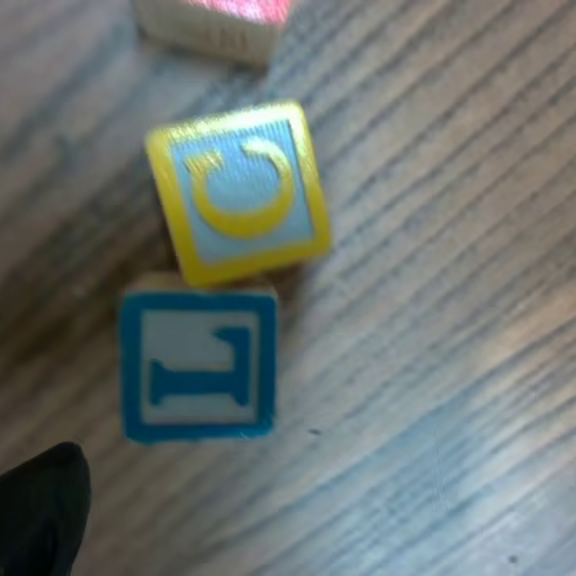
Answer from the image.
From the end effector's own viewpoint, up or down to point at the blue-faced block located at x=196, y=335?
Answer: Up
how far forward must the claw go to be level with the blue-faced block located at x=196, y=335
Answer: 1.5 centimeters
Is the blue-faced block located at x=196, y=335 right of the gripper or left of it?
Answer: Left
